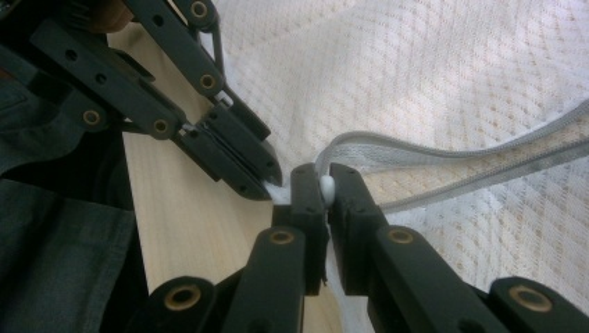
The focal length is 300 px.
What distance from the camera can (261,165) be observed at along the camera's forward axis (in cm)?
11.6

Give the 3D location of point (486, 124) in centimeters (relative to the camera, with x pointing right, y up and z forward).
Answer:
(8.6, 1.9, 13.4)

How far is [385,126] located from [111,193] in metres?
0.19

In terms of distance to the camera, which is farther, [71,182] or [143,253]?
[71,182]

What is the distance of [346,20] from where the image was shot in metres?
0.16

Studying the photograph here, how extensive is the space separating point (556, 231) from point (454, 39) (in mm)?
96

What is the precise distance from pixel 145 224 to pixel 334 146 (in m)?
0.10

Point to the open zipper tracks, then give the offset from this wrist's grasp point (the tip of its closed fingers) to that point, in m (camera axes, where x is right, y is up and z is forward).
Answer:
[452,163], offset (0.060, 0.008, 0.019)

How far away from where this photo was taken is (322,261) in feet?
0.25

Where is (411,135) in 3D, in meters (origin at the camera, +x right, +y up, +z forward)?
(0.054, 0.014, 0.139)

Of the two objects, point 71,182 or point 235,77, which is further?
point 71,182

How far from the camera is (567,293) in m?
0.11

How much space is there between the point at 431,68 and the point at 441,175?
54mm

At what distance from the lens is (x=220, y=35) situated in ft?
0.36

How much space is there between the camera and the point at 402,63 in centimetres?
14.9

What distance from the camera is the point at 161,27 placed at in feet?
0.32

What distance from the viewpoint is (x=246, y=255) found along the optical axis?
0.14 m

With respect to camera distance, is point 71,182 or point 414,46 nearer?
point 414,46
